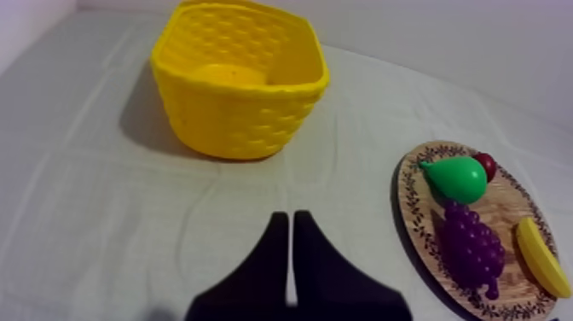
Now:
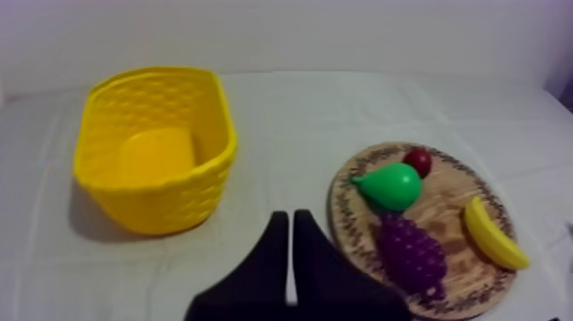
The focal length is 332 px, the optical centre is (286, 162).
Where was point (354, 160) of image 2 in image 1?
[423, 146]
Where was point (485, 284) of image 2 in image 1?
[528, 302]
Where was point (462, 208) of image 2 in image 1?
[515, 224]
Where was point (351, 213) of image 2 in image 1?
[415, 193]
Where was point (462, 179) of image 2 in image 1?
[518, 198]
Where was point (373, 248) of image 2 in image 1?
[432, 232]
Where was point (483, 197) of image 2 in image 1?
[535, 221]
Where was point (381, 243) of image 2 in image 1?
[441, 229]
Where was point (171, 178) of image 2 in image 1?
[260, 86]
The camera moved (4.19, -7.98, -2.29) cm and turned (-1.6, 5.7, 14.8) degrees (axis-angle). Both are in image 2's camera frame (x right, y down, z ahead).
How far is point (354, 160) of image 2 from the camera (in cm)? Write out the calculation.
In image 1: (423, 146)
Lens distortion: too large to triangulate
Depth ≈ 51.7 cm
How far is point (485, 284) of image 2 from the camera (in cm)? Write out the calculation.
In image 1: (528, 302)
Lens distortion: too large to triangulate
Depth ≈ 37.8 cm
